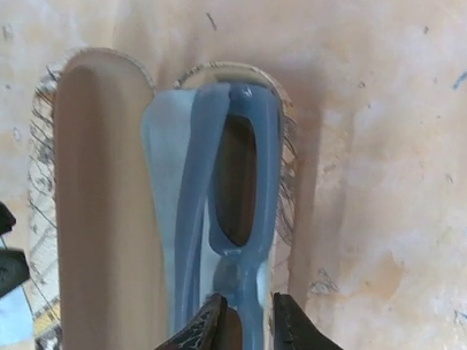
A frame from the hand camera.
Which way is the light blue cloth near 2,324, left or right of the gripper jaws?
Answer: left
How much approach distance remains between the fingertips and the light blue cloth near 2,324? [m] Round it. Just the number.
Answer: 0.05
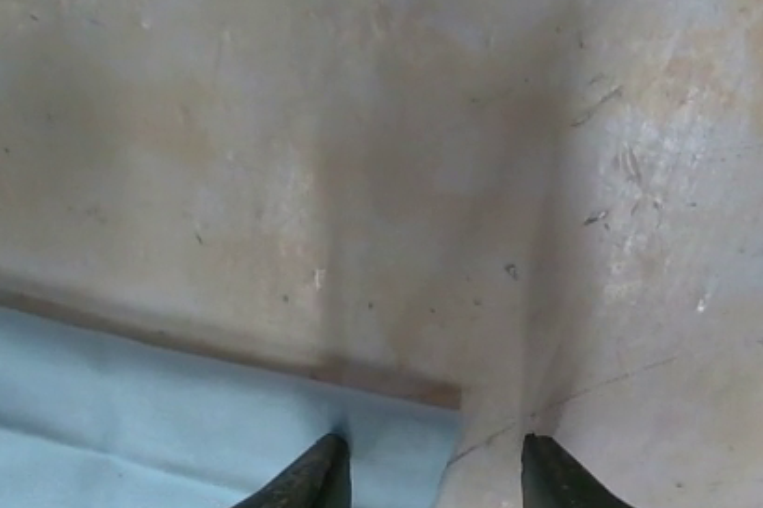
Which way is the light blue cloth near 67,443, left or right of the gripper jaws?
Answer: left
